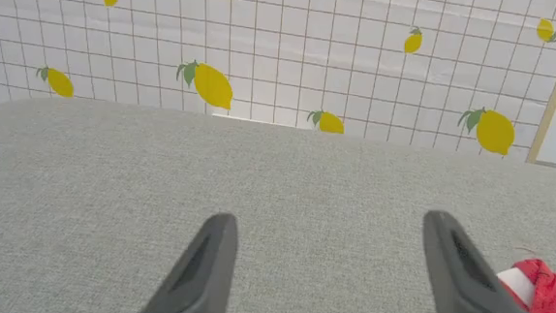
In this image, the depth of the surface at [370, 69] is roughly 94.3 centimeters.
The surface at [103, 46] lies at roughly 102.8 centimeters from the camera.
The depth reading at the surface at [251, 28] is 95.2 centimeters.
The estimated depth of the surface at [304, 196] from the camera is 35.2 centimeters.
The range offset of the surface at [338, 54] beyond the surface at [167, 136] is 50.9 centimeters.
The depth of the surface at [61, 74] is 107.6 centimeters.
